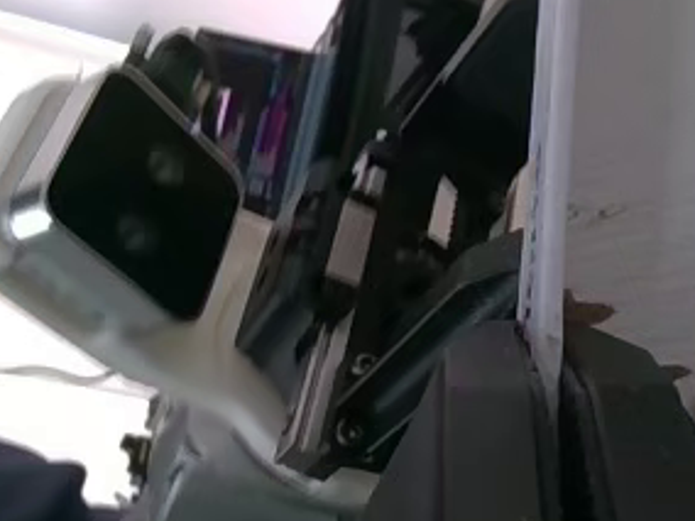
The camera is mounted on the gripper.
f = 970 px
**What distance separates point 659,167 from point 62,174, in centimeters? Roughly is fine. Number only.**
11

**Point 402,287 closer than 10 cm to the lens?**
no

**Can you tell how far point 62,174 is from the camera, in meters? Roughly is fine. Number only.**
0.17

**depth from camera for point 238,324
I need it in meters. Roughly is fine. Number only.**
0.19

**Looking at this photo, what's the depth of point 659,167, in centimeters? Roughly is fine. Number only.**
11

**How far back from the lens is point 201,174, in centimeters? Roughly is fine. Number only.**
19

